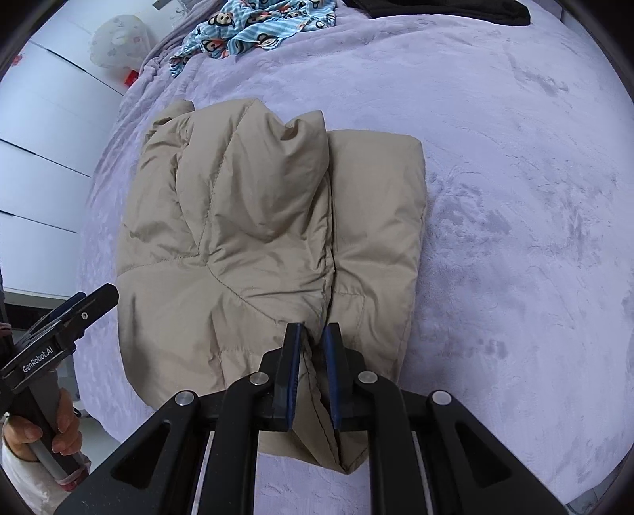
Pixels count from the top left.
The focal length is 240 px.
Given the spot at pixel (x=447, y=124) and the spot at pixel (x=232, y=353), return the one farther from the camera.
spot at pixel (x=447, y=124)
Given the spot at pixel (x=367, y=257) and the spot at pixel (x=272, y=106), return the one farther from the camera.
spot at pixel (x=272, y=106)
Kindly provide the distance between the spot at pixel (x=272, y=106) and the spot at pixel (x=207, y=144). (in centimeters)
21.4
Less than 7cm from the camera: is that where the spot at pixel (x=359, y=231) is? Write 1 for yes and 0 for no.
0
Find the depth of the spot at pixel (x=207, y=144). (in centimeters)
14.9
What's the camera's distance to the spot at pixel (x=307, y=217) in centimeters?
16.3
